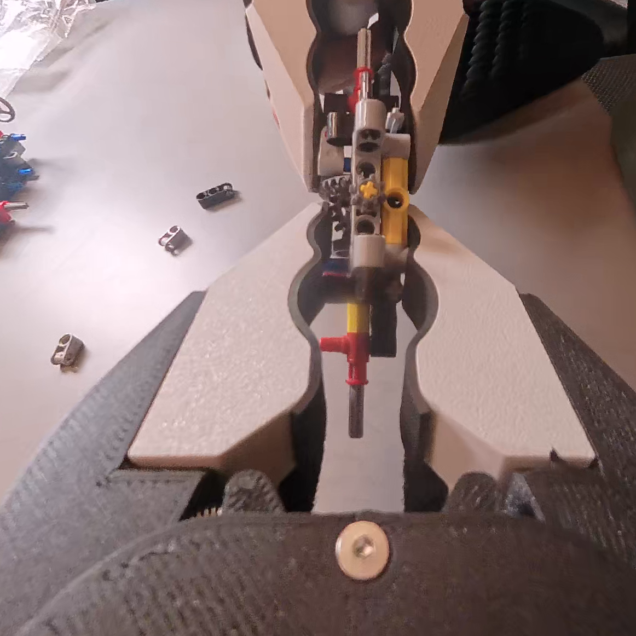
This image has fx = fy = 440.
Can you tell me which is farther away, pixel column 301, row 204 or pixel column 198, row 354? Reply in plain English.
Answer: Pixel column 301, row 204.
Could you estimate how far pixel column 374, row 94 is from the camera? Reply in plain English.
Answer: Approximately 4.7 inches.
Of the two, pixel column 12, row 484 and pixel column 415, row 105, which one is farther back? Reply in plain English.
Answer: Farther: pixel column 12, row 484
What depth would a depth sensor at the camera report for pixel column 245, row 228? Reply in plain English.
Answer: Roughly 10.6 inches from the viewpoint.
